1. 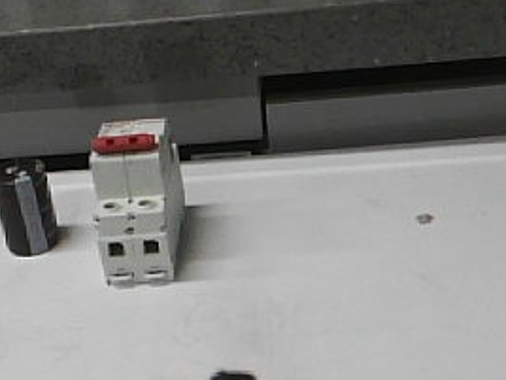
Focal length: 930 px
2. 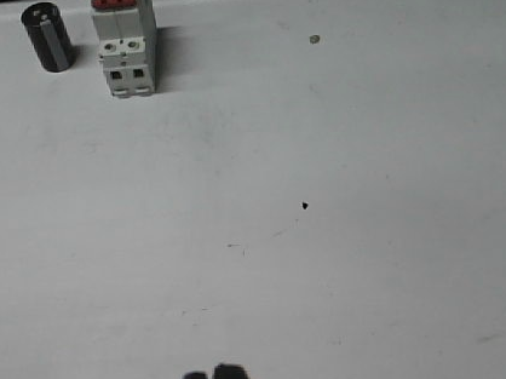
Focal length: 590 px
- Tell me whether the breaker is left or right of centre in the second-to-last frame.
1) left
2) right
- 1
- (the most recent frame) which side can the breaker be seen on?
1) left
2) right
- 1
